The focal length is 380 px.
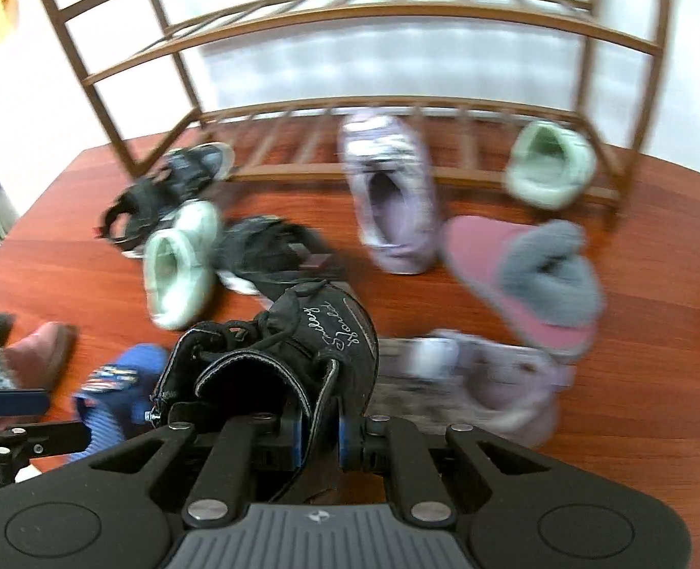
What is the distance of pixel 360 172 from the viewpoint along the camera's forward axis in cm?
35.3

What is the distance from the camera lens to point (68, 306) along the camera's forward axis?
44.0cm

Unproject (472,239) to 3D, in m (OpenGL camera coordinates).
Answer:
(0.118, 0.044, -0.354)

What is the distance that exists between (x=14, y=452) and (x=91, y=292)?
1.313 feet

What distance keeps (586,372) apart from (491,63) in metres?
0.471

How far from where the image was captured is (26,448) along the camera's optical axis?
0.125m

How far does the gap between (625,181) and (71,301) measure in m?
0.747

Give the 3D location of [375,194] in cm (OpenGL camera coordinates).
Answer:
(2.5, 8.7, -36.1)

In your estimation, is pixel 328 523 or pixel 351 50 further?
pixel 351 50

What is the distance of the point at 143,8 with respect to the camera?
0.506m

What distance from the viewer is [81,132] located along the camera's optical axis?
78.8 cm

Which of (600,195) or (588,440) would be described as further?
(600,195)

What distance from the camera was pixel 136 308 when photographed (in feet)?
1.372

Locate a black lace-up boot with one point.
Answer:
(292, 349)

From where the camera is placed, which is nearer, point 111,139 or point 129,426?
point 129,426

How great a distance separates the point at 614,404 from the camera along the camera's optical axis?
0.277 meters

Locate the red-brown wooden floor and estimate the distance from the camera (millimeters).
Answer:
(639, 400), 274 millimeters

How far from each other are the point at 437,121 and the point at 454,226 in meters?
0.305

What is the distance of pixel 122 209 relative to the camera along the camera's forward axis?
43.8 cm
